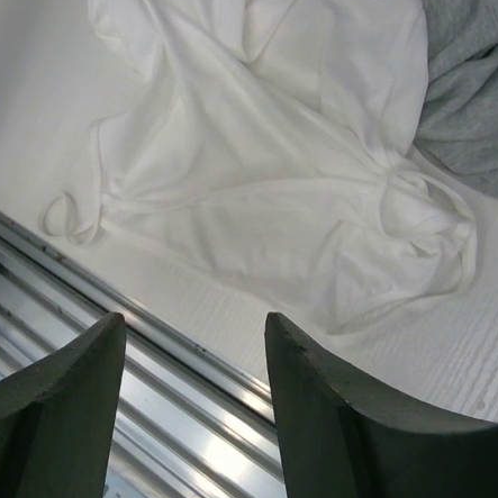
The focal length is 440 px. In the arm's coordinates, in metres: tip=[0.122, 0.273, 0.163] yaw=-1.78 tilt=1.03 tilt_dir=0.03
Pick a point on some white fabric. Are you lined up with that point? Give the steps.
White fabric: at (254, 166)
Going straight down, the gripper lands at: (284, 316)
Gap right in the picture: about -0.018 m
Gap up in the picture: about 0.103 m
Picture right, in the arm's axes = (cos(yaw), sin(yaw)) = (cos(-1.78), sin(-1.78)) = (-0.208, -0.978)
Picture up, in the arm's axes = (-sin(yaw), cos(yaw)) = (0.978, -0.208)
Move = gap right * picture right + gap up * picture up = -0.018 * (-0.208, -0.978) + 0.103 * (0.978, -0.208) = (0.104, -0.004) m
Target = tip + move = (0.122, 0.273) + (0.104, -0.004) = (0.226, 0.269) m
Length of the move = sqrt(0.104^2 + (-0.004)^2) = 0.104 m
Lined up (within 0.02 m)? 0.104 >= 0.02, so no
